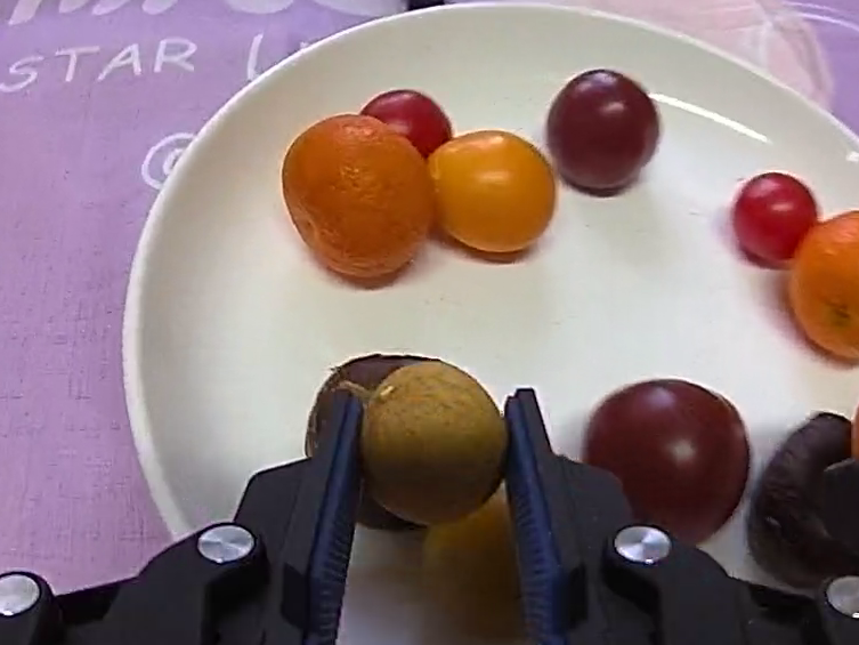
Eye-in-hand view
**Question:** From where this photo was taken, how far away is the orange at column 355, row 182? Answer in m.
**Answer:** 0.177 m

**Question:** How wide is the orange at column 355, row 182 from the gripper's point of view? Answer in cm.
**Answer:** 4.5 cm

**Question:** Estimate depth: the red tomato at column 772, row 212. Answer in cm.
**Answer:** 20.5 cm

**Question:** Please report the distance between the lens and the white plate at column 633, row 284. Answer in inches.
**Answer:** 8.3 in

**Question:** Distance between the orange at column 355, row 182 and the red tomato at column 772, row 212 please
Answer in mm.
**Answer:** 132 mm

